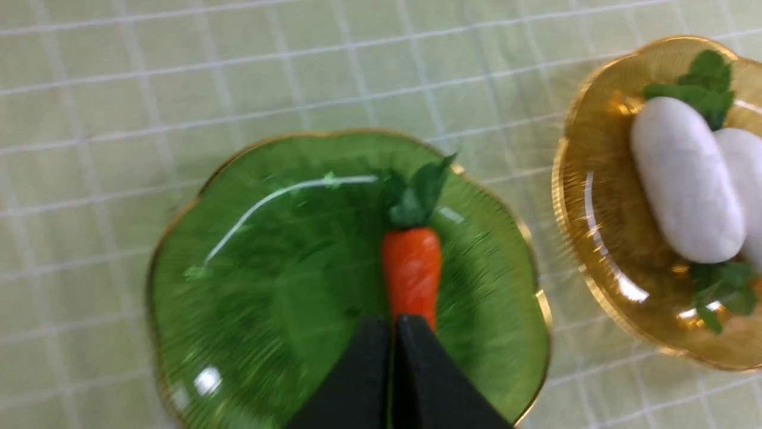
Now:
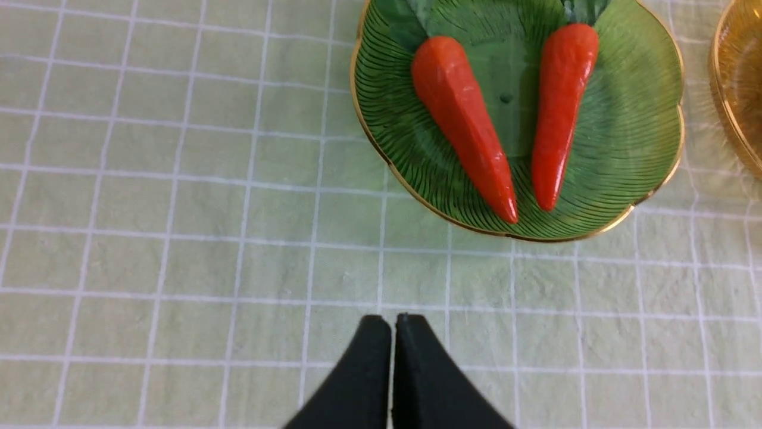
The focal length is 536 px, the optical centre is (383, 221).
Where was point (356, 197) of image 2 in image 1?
out of view
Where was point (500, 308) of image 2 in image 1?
out of view
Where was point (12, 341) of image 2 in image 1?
out of view
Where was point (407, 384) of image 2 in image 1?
on the gripper
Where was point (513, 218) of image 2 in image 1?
out of view
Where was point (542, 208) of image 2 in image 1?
out of view
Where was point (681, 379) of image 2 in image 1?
out of view
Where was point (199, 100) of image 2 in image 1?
out of view
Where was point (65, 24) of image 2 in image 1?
out of view
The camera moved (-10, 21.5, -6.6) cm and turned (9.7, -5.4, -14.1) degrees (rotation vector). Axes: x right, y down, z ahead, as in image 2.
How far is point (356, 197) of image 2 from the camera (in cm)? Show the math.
Same point in image 1: out of view, so can't triangulate
Depth ≈ 38.2 cm
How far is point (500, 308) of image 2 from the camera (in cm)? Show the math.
Same point in image 1: out of view, so can't triangulate
Depth ≈ 37.8 cm
